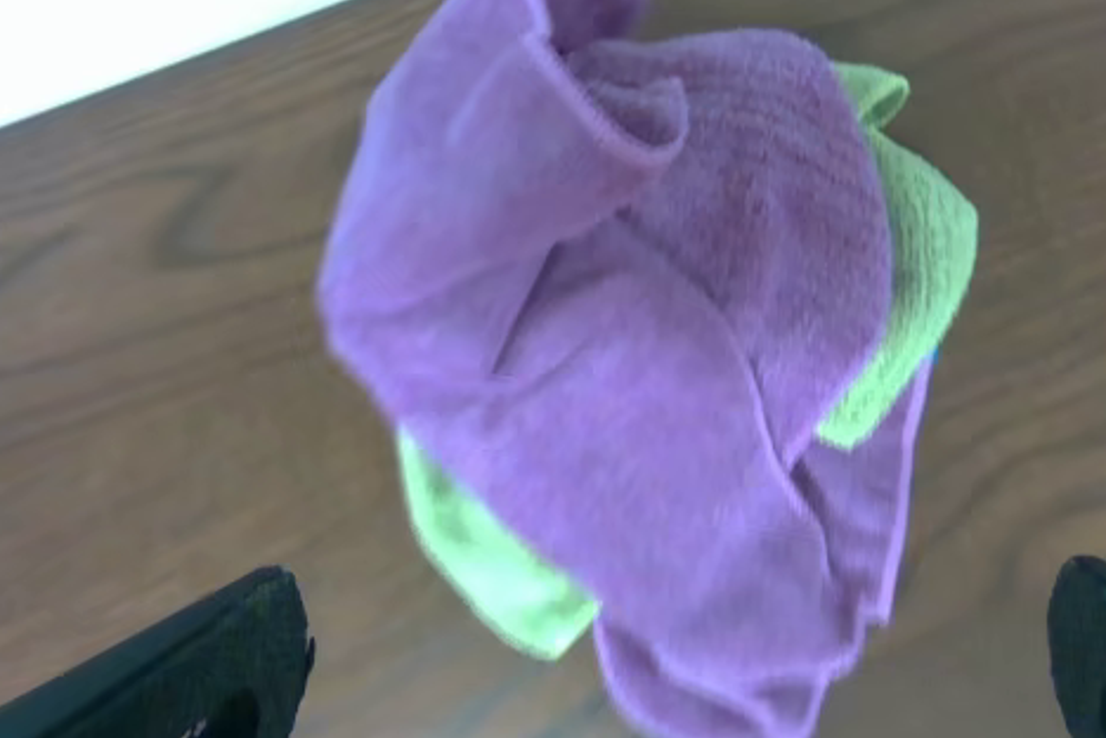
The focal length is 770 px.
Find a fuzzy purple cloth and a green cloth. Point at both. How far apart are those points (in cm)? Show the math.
Fuzzy purple cloth: pixel (603, 287), depth ≈ 22.8 cm
Green cloth: pixel (518, 592), depth ≈ 24.9 cm
Difference across the image ≈ 10.2 cm
Depth difference = 24.9 − 22.8 = 2.1 cm
Straight-line distance = √(difference across the image² + depth difference²) = √(10.2² + 2.1²) = 10.4 cm
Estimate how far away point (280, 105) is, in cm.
34.6
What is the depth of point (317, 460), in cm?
30.6
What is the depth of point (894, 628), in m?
0.277
